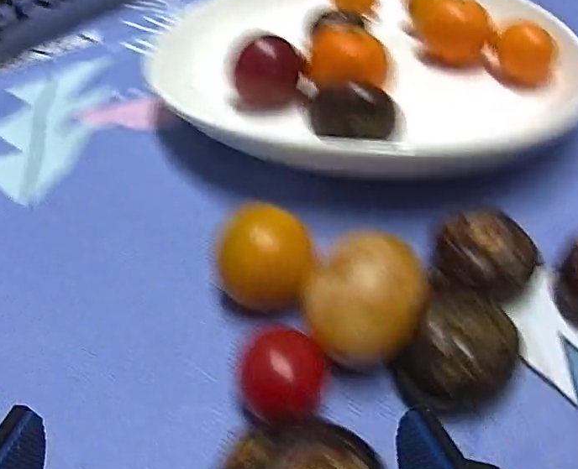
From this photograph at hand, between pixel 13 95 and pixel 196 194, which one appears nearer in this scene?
pixel 196 194

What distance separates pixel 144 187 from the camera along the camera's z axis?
24.7cm

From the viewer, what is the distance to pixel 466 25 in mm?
270

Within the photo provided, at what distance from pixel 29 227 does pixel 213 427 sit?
0.151 meters

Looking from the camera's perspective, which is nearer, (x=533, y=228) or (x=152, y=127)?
(x=533, y=228)

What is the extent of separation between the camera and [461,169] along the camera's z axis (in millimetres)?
205

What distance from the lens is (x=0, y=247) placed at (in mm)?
229

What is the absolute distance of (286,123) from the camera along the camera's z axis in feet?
0.854

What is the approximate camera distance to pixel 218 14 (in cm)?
33.5

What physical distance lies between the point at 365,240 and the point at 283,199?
0.256ft

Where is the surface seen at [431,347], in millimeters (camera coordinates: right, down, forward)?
(43, 33, 147)

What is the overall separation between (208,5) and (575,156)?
25.2 cm

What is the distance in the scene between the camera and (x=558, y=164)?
0.764ft

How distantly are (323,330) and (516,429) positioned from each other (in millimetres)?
72

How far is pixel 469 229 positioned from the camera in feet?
0.593

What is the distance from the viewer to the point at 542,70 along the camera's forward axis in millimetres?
255

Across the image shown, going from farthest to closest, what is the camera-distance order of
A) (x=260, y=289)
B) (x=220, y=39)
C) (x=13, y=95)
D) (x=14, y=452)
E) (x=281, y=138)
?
(x=13, y=95)
(x=220, y=39)
(x=281, y=138)
(x=260, y=289)
(x=14, y=452)

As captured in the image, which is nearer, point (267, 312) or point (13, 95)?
point (267, 312)

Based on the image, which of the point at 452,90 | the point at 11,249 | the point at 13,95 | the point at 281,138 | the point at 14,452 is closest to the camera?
the point at 14,452

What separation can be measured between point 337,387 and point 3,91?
0.361m

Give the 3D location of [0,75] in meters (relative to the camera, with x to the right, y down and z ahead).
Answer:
(-0.250, -0.148, 0.391)

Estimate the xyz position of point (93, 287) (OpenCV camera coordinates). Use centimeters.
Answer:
(-8.1, 2.2, 20.4)

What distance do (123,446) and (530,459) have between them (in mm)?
131
